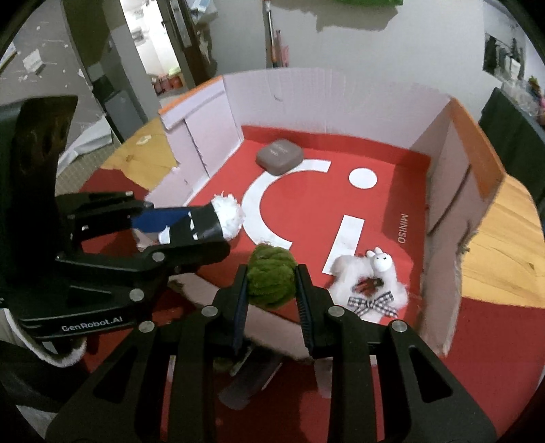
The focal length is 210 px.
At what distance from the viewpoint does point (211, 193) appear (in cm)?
23.8

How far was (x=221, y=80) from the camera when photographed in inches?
8.36

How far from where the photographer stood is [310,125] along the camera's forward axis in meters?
0.215

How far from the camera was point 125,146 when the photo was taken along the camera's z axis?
17.46 inches

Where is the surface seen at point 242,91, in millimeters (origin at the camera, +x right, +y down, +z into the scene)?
(-31, -162, 220)

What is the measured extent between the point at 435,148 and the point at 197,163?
0.267 metres

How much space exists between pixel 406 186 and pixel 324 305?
0.174 meters

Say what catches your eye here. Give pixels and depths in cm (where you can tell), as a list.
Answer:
- black roll [200,226]
- white plush llama [369,282]: 12.9 cm
- fuzzy green ball [271,280]: 10.2 cm

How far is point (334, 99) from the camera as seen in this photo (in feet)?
0.562

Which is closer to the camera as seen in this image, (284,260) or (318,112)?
(284,260)

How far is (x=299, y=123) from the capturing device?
0.220 m

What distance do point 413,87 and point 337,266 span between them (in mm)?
176

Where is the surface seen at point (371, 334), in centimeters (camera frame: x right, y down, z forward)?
(4.1, 4.3, 6.6)

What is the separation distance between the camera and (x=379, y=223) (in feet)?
0.557

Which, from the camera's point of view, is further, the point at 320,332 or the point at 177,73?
the point at 177,73

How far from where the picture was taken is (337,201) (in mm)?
193

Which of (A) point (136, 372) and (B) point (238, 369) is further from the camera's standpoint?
(B) point (238, 369)

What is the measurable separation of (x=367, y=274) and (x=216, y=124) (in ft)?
0.764
